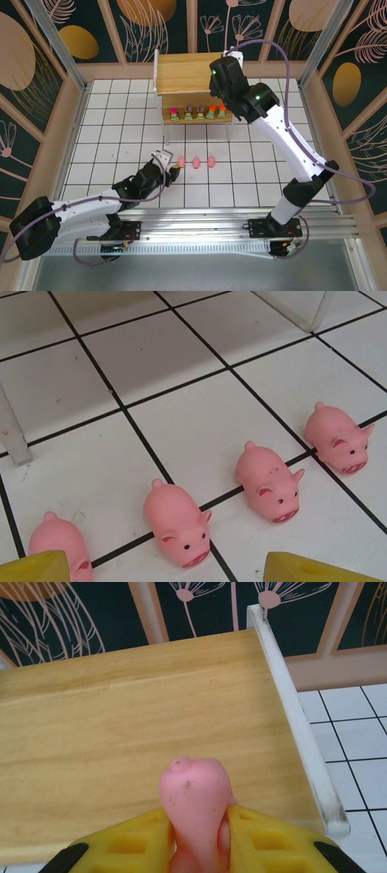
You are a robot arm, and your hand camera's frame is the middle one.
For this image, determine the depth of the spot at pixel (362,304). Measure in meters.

~0.379 meters.

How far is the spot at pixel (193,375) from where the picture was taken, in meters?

~0.292 meters.

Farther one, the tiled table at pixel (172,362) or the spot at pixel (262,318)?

The spot at pixel (262,318).

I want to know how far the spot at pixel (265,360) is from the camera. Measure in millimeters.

~312 millimeters.

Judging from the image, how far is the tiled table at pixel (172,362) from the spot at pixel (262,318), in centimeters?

~11.3 centimeters.

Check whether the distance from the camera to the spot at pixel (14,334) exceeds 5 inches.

Yep.

